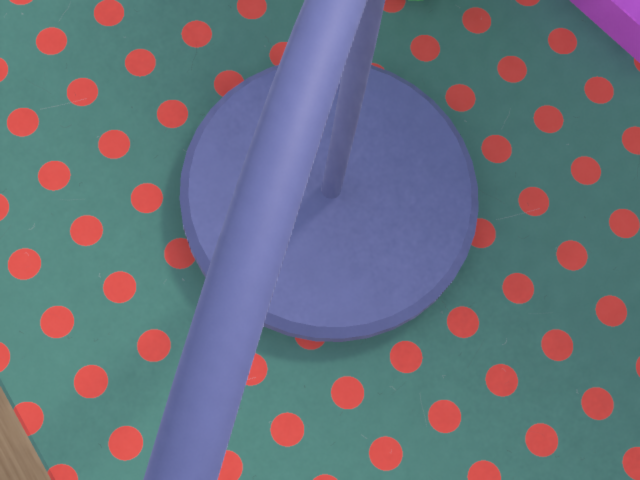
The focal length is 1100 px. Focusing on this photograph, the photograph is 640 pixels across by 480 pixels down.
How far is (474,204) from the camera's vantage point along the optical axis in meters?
0.610

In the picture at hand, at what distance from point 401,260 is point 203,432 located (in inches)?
16.97

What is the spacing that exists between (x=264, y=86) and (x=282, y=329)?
141mm

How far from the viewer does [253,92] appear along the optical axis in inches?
24.41

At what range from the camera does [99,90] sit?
2.077 feet

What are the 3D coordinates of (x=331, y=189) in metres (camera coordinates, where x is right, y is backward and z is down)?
(0.006, -0.590, -0.027)

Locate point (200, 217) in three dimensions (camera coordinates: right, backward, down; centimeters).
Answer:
(-6.5, -59.4, -1.2)

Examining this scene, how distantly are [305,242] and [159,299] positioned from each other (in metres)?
0.085

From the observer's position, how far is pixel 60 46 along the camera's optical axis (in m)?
0.640

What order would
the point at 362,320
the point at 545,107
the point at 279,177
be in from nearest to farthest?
the point at 279,177 → the point at 362,320 → the point at 545,107

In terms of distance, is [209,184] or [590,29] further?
[590,29]

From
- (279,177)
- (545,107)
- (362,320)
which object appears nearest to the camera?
(279,177)

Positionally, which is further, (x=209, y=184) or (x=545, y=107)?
(x=545, y=107)

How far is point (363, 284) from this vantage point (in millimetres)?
589

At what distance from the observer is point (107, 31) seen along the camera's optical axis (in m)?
0.645

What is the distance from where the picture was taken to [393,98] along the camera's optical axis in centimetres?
62.5

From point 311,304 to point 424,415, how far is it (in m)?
0.085

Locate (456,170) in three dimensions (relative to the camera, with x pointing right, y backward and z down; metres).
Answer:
(0.076, -0.614, -0.039)

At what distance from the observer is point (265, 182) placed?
179 millimetres

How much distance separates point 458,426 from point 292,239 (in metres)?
0.134

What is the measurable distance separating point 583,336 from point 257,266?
0.463 meters

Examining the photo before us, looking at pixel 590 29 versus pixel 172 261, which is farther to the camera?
pixel 590 29

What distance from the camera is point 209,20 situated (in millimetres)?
652
